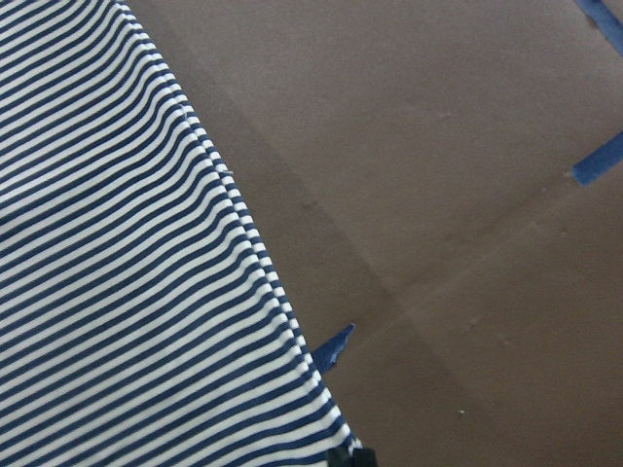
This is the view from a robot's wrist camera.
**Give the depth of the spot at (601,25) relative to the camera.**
Its depth is about 0.210m.

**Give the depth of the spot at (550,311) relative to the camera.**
Its depth is about 0.191m.

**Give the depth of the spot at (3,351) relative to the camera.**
Its depth is about 0.187m.

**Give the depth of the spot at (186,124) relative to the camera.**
Its depth is about 0.191m.

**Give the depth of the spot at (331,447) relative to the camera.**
Its depth is about 0.159m.

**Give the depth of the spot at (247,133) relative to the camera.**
Its depth is about 0.209m.

